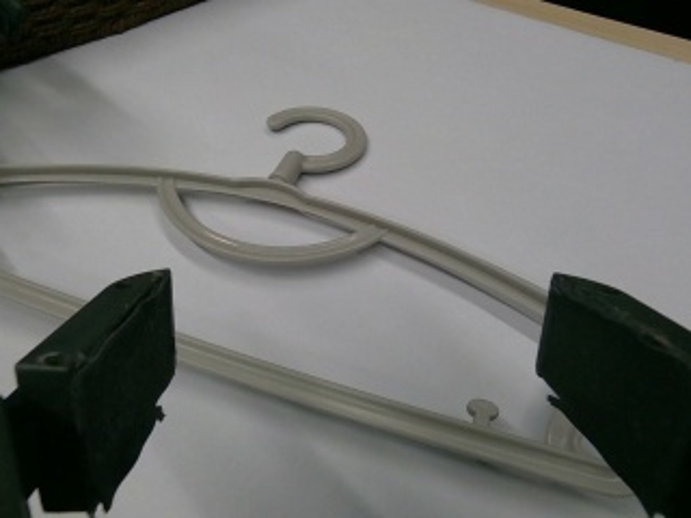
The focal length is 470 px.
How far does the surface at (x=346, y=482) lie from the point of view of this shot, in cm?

Somewhere near 15.8 cm.

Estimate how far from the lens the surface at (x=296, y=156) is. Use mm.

Roughly 269 mm from the viewpoint.

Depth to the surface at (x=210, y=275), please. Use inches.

Around 8.5 in.

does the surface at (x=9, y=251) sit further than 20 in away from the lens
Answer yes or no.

no

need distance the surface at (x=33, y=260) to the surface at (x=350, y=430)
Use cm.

Just about 17.5 cm.

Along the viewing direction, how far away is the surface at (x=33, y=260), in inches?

The camera is 8.7 in from the surface at (x=33, y=260).

